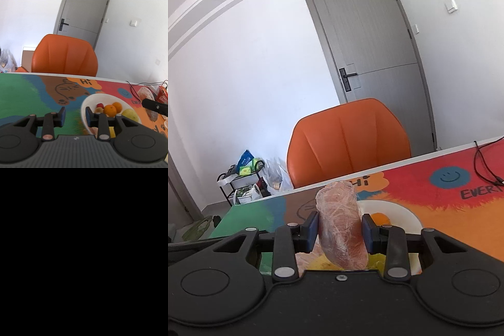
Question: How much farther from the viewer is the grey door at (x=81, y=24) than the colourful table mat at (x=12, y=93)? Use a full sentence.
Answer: From the viewpoint, the grey door at (x=81, y=24) is farther than the colourful table mat at (x=12, y=93) by approximately 130.0 cm.

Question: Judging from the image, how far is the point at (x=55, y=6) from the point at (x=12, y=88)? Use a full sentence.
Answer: The point at (x=55, y=6) and the point at (x=12, y=88) sit about 164.5 cm from each other.

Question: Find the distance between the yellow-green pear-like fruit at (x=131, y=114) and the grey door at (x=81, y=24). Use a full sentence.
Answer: The yellow-green pear-like fruit at (x=131, y=114) and the grey door at (x=81, y=24) are 177.4 cm apart.

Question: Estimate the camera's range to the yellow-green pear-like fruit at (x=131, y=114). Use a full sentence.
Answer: The range from the camera to the yellow-green pear-like fruit at (x=131, y=114) is 23.3 cm.

